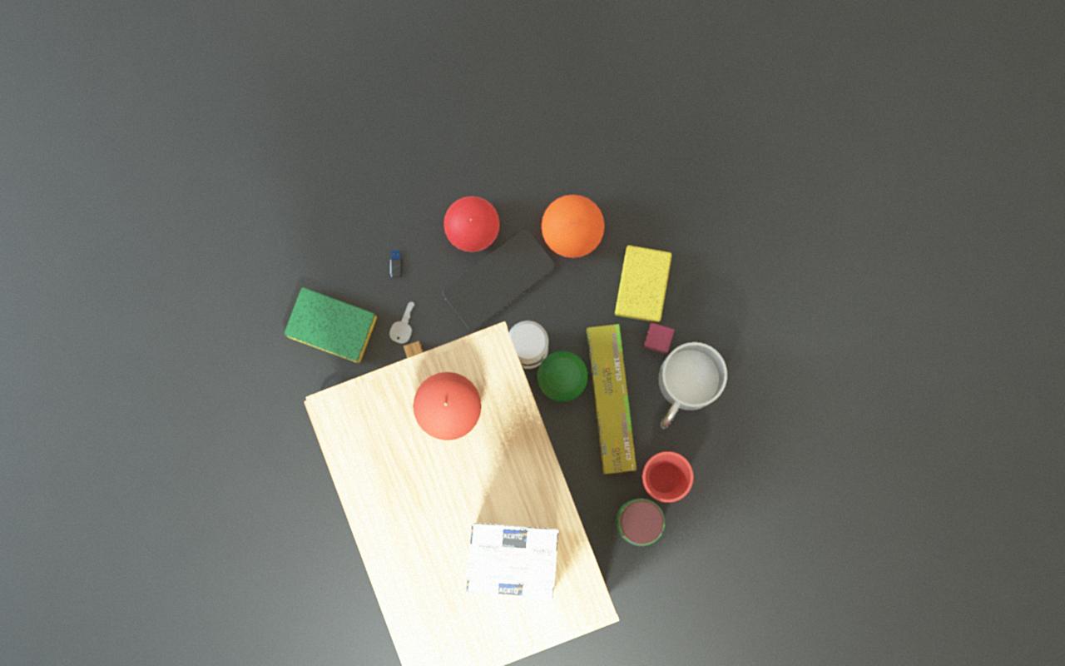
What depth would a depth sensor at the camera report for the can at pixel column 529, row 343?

2.79 m.

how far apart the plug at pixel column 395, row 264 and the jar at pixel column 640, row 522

0.48 m.

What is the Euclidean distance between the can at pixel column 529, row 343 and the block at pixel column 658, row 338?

0.20 m.

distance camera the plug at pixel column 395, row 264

2.92 m.

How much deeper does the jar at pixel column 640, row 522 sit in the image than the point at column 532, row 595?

0.66 m.

